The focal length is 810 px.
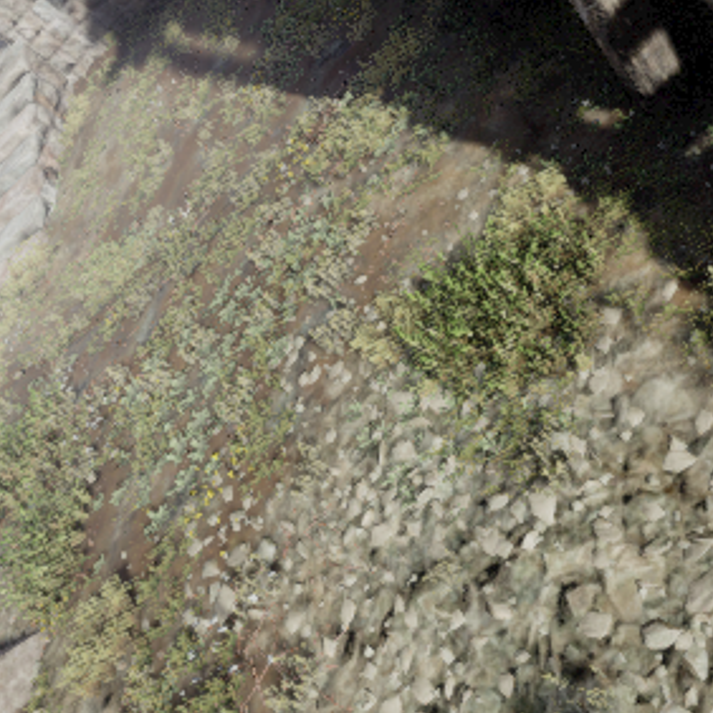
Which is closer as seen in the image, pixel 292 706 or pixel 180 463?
pixel 292 706

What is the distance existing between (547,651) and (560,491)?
2.90 feet

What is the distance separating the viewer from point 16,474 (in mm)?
9797

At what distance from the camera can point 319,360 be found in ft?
23.1

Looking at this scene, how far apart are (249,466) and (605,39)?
4324 millimetres

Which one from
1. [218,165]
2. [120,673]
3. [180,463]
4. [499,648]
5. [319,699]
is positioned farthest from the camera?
[218,165]

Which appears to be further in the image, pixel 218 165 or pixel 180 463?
pixel 218 165

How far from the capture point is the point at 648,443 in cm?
458

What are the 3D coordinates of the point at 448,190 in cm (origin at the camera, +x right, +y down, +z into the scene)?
(77, -143, 691)

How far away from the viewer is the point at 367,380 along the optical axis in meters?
6.44

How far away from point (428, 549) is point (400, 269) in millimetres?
2484

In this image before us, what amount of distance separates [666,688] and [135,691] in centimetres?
416

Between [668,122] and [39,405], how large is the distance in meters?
7.93

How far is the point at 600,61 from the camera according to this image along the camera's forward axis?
20.2ft

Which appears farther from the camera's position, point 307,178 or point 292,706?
point 307,178

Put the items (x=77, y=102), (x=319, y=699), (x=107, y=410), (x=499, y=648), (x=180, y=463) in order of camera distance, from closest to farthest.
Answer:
(x=499, y=648), (x=319, y=699), (x=180, y=463), (x=107, y=410), (x=77, y=102)

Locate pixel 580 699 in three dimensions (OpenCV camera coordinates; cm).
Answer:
(110, 170, 419)

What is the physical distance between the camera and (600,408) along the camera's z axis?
4.89 meters

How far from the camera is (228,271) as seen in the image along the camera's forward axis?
901 centimetres

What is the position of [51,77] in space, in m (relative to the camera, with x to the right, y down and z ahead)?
(-6.75, -6.17, 17.22)

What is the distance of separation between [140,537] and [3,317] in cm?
860

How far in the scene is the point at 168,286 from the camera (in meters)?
9.97

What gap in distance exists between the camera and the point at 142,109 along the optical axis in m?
14.7
